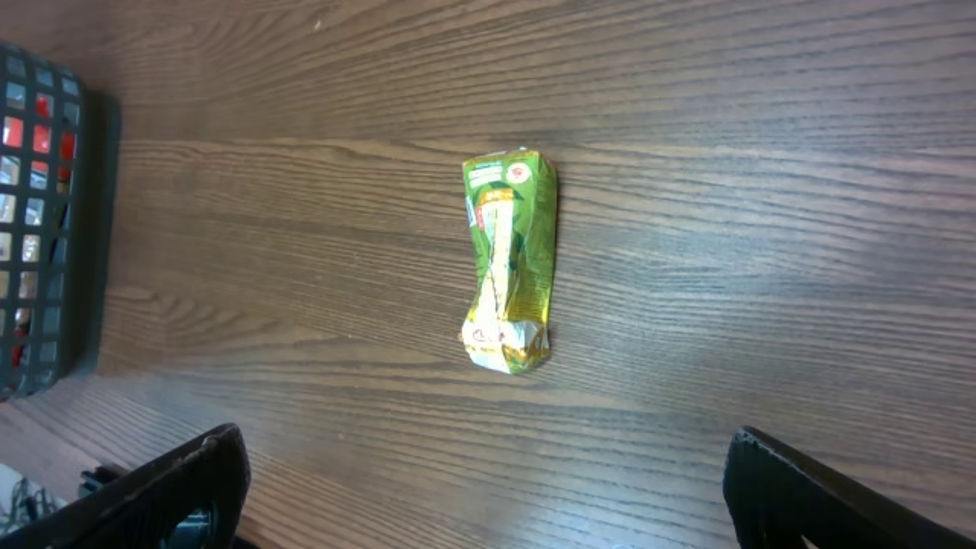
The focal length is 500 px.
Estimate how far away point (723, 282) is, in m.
0.29
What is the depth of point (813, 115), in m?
0.28
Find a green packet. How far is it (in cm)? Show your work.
Location: (510, 177)
Edge pixels: (506, 371), (510, 151)
Span in pixels = √((510 − 506)² + (371 − 151)²) = 220 px
True span ≈ 13.8 cm
Depth = focal length × true span ÷ span in pixels = 500 × 13.8 ÷ 220 = 31.4 cm
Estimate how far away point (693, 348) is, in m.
0.30
